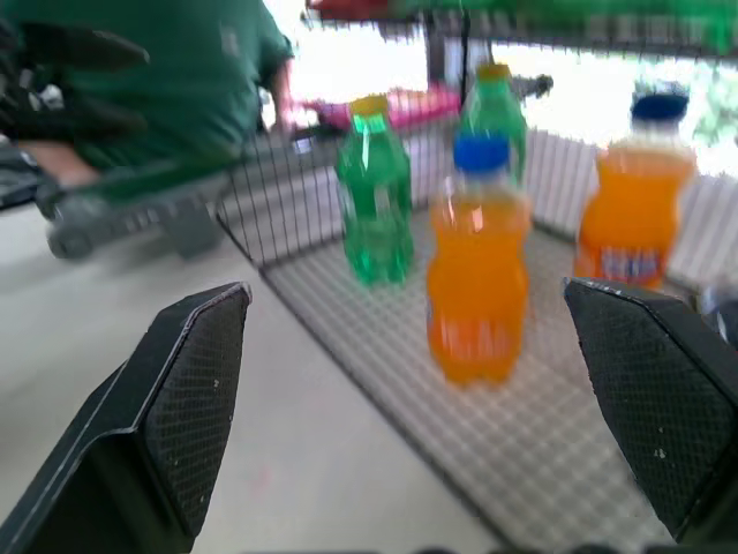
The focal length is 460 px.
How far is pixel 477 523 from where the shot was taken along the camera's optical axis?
0.226 m

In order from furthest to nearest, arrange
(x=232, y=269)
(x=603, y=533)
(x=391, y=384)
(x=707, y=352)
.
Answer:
(x=232, y=269)
(x=391, y=384)
(x=603, y=533)
(x=707, y=352)

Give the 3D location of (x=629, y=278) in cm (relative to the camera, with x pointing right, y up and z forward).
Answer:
(18.2, -0.1, 30.7)

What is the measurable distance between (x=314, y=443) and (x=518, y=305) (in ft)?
0.487

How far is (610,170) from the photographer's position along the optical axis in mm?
276

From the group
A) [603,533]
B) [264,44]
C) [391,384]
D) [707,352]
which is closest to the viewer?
[707,352]

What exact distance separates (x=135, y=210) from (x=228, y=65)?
524mm

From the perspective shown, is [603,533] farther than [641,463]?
Yes

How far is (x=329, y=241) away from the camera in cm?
47.8

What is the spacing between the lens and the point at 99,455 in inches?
2.15

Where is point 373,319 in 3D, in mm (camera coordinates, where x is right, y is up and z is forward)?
(8, -34, 372)

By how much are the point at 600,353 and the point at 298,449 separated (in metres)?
0.223

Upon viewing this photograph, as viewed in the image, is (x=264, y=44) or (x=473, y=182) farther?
(x=264, y=44)

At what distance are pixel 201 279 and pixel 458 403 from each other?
27.7 cm

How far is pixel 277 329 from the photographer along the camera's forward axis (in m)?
0.373

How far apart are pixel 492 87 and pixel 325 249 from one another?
0.217 m

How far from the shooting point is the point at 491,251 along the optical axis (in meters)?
0.242

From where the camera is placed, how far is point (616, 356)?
0.083m

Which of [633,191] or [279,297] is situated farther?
[279,297]

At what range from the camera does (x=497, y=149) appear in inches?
8.98

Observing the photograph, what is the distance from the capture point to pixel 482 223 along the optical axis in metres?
0.238

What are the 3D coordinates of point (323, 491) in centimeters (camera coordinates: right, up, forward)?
(-2.2, -11.8, 25.0)

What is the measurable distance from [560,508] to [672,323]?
0.198m
